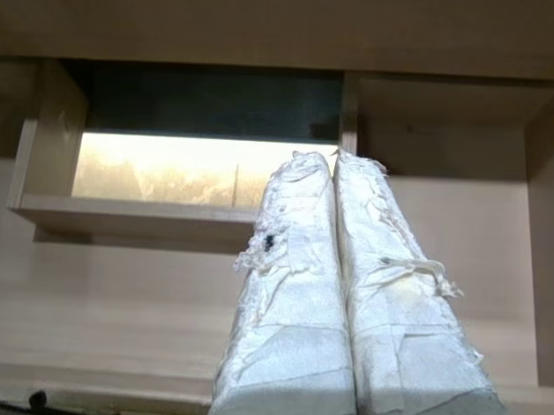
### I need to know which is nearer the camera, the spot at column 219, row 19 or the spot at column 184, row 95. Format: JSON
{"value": "spot at column 219, row 19"}

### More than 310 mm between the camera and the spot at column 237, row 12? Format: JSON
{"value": true}

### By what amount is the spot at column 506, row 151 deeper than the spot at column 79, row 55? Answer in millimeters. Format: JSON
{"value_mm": 139}

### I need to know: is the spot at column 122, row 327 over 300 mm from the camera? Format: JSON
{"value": true}

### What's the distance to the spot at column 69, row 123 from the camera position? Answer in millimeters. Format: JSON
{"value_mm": 781}

